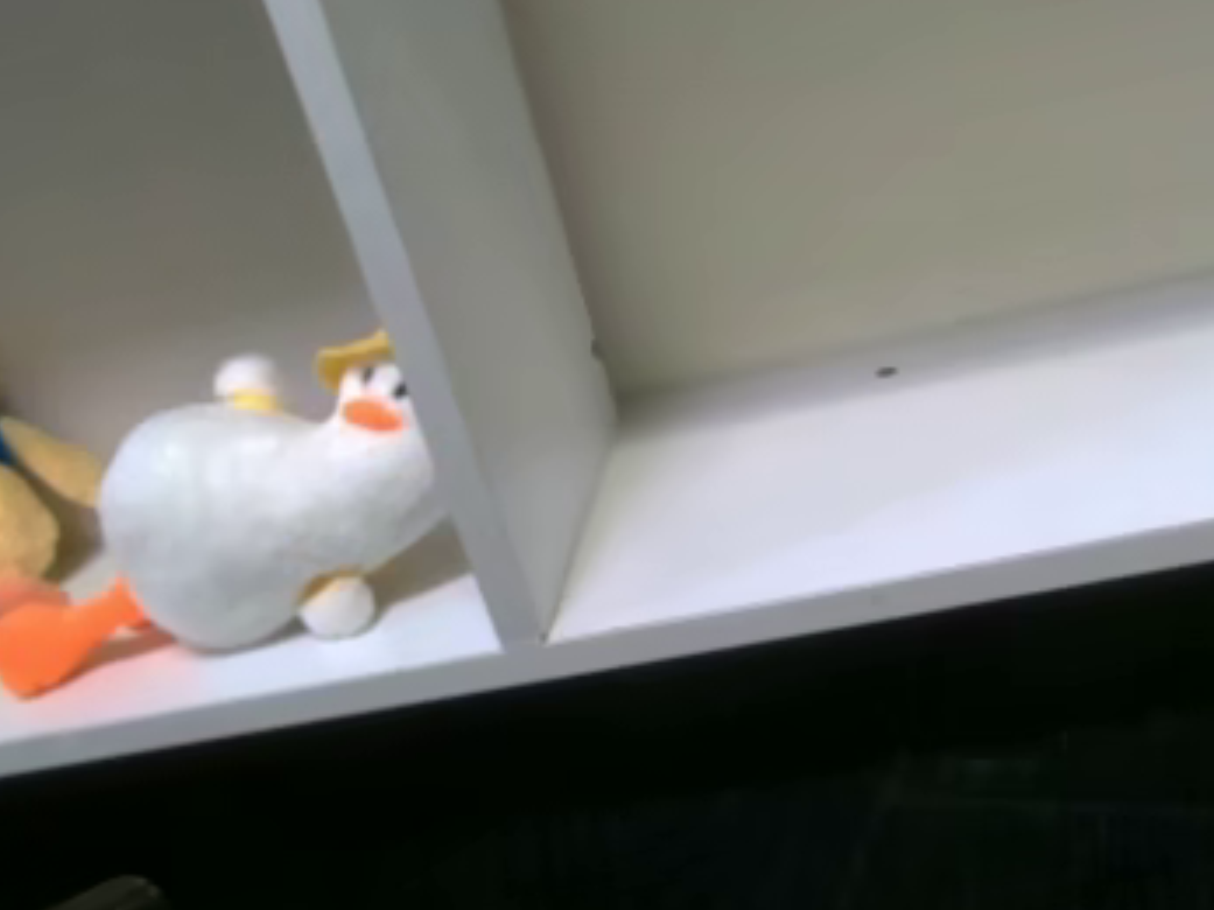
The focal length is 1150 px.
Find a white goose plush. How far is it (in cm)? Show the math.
Location: (260, 509)
Edges: (181, 408), (225, 646)
Size in the image = sqrt((225 - 181)**2 + (646 - 408)**2) = 242 px
Actual size ~ 7.4 cm
Distance = focal length * actual size / size in the image = 1150 * 7.4 / 242 = 35.2 cm
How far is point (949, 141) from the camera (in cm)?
45.4
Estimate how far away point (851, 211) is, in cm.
46.7
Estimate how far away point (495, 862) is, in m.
0.38
